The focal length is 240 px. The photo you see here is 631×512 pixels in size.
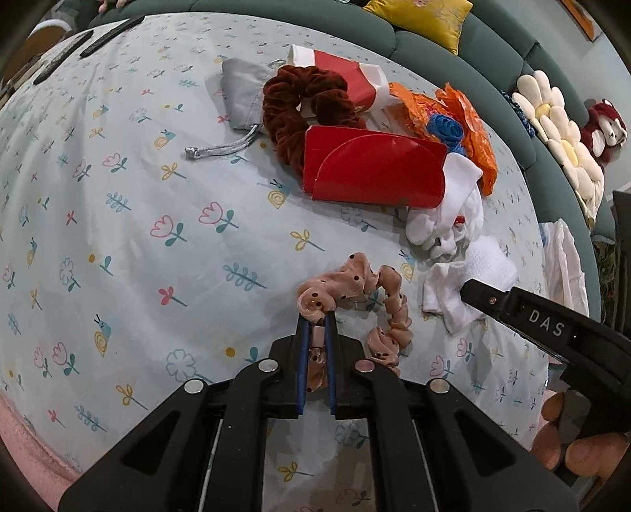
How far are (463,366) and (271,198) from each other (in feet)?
0.611

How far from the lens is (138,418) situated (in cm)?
8.1

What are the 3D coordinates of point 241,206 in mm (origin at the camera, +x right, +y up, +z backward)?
(-45, 30, -139)

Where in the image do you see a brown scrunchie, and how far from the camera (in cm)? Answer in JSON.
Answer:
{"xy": [304, 106], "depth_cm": 14.4}

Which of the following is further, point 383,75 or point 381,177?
point 383,75

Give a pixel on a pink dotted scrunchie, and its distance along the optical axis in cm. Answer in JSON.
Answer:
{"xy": [355, 299], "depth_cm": 13.7}

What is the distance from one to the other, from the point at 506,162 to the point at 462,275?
317 mm

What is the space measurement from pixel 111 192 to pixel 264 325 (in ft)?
0.438

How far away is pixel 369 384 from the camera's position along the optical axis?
6.8cm

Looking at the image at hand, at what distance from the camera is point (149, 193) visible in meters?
0.122

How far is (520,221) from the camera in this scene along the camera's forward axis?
0.807 ft

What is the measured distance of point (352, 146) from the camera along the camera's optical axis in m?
0.130

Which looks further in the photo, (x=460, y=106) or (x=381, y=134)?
(x=460, y=106)

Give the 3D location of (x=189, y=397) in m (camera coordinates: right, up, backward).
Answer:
(-0.038, -0.042, -0.056)

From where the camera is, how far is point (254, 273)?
0.128 m

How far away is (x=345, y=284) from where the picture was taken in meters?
0.129

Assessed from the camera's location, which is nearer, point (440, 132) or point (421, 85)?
point (440, 132)

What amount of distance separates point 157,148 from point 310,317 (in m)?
0.154

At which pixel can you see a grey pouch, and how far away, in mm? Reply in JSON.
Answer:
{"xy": [245, 93], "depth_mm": 156}

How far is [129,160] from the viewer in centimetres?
12.4
